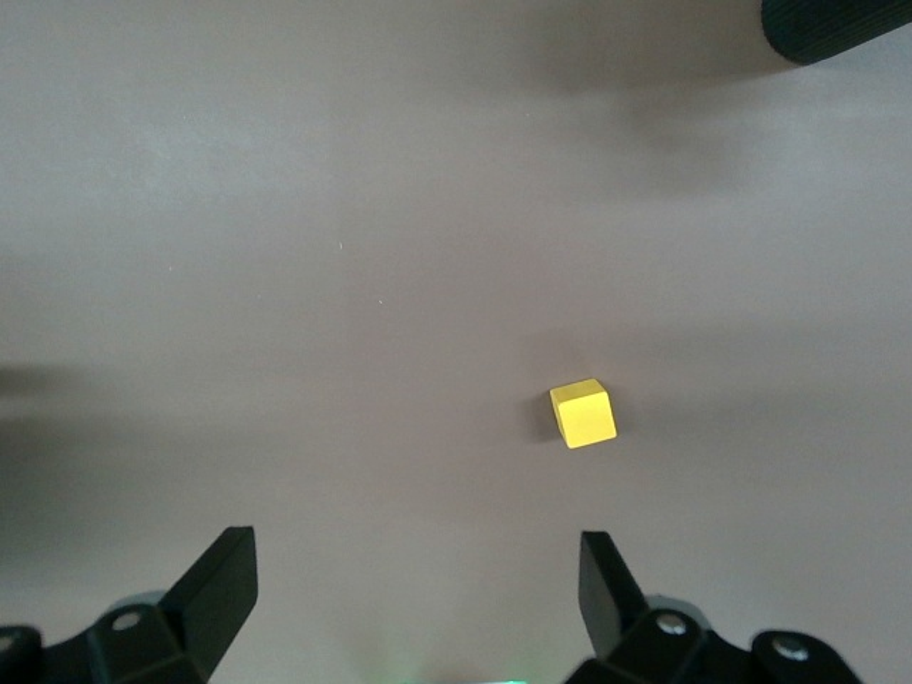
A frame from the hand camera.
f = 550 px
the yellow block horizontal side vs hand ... Right.
